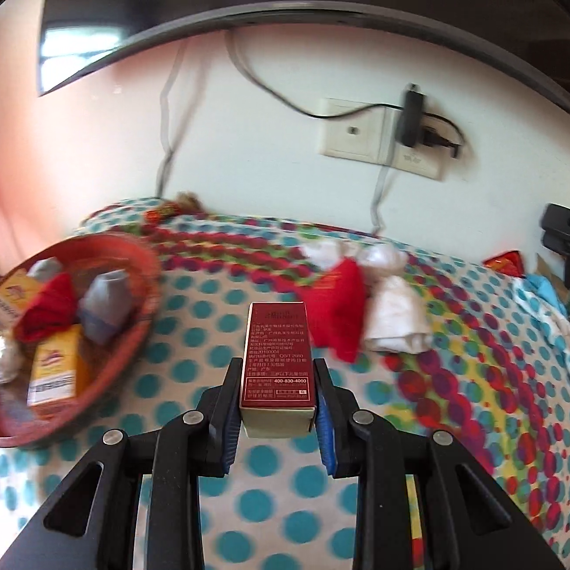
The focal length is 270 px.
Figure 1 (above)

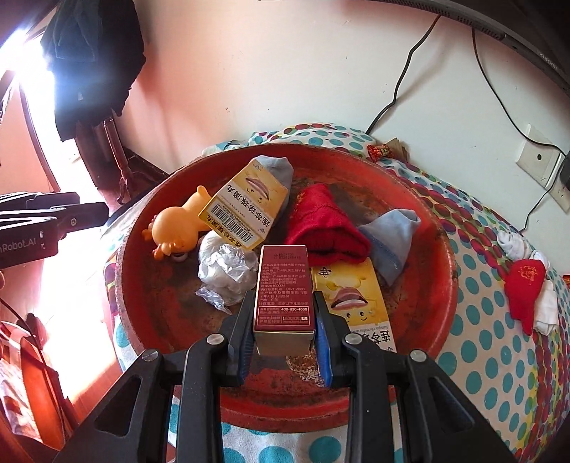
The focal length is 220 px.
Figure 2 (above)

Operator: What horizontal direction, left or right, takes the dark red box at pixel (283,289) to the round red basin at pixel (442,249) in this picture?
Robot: Right.
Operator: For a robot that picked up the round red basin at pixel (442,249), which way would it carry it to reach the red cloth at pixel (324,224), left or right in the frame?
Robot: Left.
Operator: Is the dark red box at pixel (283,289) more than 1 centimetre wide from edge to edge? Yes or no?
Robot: Yes.
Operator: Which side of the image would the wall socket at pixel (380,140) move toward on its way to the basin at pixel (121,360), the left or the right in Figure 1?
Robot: Left.
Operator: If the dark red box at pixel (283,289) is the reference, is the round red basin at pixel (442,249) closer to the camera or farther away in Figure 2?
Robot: Farther.
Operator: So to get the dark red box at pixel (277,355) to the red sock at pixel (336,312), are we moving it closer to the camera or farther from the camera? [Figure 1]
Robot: Farther.
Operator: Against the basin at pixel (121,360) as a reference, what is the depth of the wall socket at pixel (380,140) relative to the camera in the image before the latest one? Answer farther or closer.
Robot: Farther.
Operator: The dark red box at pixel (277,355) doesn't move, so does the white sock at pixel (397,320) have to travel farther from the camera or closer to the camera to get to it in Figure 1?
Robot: Closer.
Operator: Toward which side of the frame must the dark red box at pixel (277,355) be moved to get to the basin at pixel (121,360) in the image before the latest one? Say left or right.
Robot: Left.
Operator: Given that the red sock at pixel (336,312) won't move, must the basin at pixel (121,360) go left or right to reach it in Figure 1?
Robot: Right.
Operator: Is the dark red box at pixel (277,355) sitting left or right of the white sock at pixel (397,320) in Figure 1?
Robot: Left.
